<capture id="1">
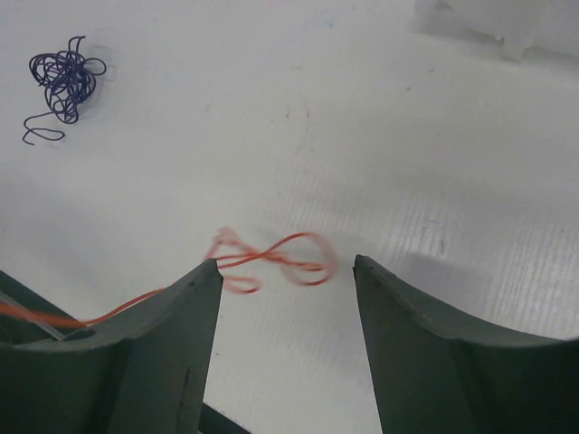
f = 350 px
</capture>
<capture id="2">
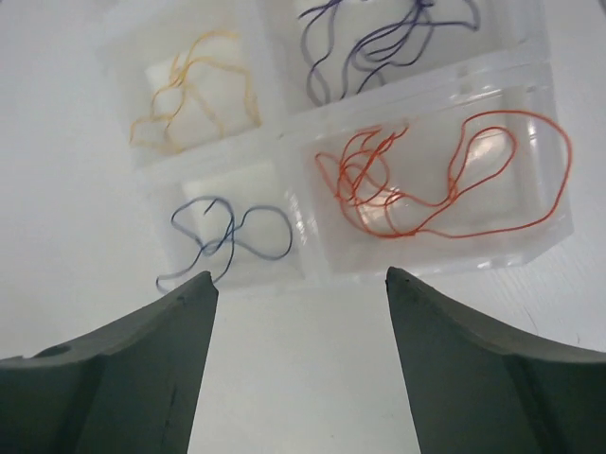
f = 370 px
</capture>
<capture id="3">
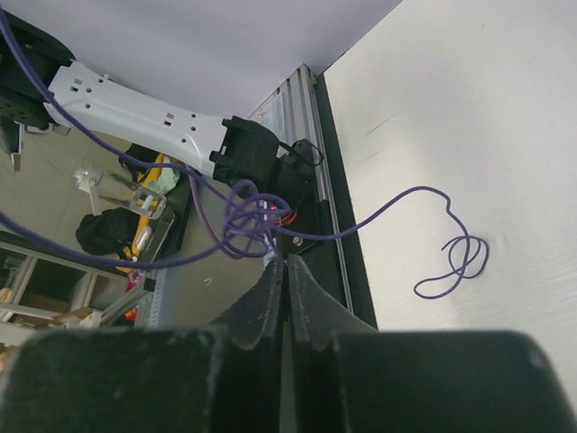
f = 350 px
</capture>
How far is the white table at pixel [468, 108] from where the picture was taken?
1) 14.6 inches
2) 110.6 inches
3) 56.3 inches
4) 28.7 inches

1) 14.6 inches

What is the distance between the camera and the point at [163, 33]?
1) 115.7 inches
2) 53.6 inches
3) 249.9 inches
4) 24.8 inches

4) 24.8 inches

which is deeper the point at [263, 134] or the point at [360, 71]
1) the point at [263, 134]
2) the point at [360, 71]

2) the point at [360, 71]

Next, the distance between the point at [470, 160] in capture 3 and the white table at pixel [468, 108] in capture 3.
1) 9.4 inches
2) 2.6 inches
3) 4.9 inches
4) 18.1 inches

2) 2.6 inches

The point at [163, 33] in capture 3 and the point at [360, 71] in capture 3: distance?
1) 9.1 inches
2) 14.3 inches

2) 14.3 inches

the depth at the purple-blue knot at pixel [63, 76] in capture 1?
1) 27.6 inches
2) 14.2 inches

2) 14.2 inches

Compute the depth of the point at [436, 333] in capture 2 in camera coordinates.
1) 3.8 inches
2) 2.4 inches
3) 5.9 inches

1) 3.8 inches

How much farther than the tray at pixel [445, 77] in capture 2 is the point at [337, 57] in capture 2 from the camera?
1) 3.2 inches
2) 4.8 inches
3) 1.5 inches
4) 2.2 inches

1) 3.2 inches

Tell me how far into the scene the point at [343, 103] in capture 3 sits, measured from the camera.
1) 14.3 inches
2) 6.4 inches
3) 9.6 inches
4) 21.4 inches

4) 21.4 inches

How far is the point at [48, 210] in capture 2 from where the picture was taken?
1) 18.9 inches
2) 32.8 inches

1) 18.9 inches

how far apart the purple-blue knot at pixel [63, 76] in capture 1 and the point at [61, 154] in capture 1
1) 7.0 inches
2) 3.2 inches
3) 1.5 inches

2) 3.2 inches

